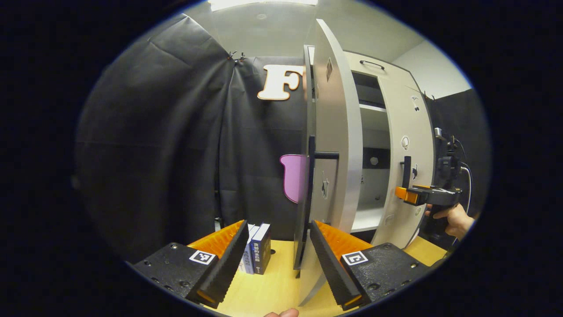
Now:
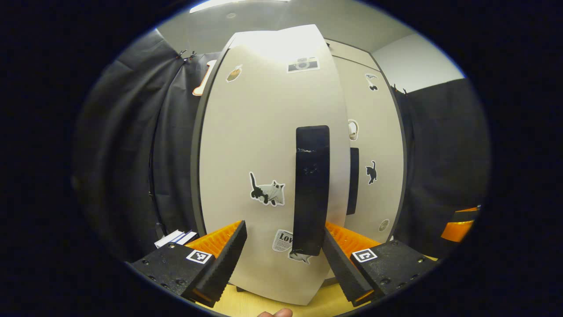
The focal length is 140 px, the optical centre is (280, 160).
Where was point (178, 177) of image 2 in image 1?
[246, 174]
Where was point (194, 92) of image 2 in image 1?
[259, 96]
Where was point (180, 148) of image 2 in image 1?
[248, 147]
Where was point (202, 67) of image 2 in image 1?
[260, 71]
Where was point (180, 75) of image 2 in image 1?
[236, 76]
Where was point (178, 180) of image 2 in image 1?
[245, 176]
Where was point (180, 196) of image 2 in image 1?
[246, 191]
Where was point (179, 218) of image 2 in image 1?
[242, 213]
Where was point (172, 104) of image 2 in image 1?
[235, 105]
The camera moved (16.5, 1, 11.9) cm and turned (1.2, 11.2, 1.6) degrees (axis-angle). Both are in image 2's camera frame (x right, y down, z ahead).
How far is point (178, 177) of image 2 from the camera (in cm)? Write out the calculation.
Match in image 1: (246, 174)
Lens distortion: too large to triangulate
Depth by eye ≈ 51.0 cm
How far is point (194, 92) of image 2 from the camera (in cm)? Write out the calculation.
Match in image 1: (259, 96)
Lens distortion: too large to triangulate
Depth by eye ≈ 51.2 cm
